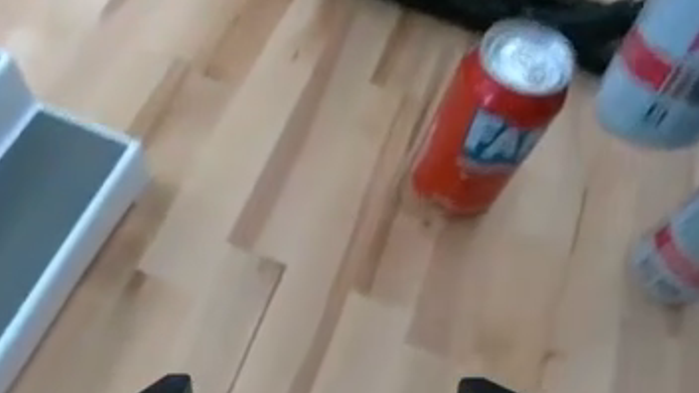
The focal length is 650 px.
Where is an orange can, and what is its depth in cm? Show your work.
Pixel: (487, 118)
Edge pixels: (446, 211), (539, 25)
Size in pixels = sqrt((539 - 446)^2 + (211 - 25)^2) = 208 px
Real size: about 12.7 cm
Distance from the camera = focal length * real size / size in pixels = 650 * 12.7 / 208 = 39.7 cm
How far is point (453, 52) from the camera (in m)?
0.53
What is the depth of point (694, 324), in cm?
43.7
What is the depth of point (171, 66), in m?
0.49
